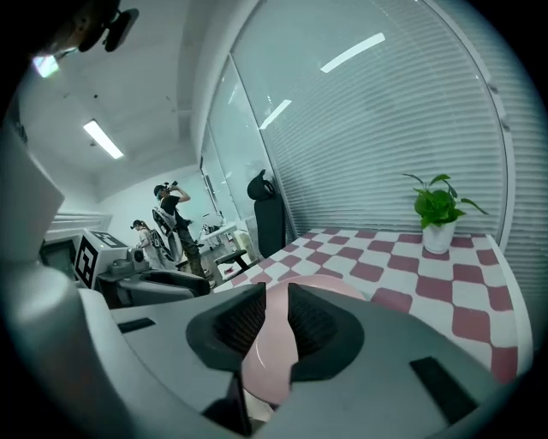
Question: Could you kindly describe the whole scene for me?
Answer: The view is a wide fisheye shot with dark gripper jaws in front of a pink, rounded object that looks like a plate. To the right, a green plant in a white pot sits on a pink and white checkered surface beside glass panels with blinds. In the background on the left, people are standing near equipment and chairs under bright ceiling lights.

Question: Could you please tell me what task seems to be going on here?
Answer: Possibly handling a pink plate

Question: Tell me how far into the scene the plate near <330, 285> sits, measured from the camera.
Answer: 10.1 in.

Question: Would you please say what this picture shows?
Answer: A gripper is positioned over a pink, plate-like object beside a checkered surface with a potted plant, in a room with people in the background.

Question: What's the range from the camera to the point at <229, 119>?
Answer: 42.0 in.

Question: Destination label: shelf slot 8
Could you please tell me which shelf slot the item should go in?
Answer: Slot 8

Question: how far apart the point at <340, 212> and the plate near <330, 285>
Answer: 17.9 in.

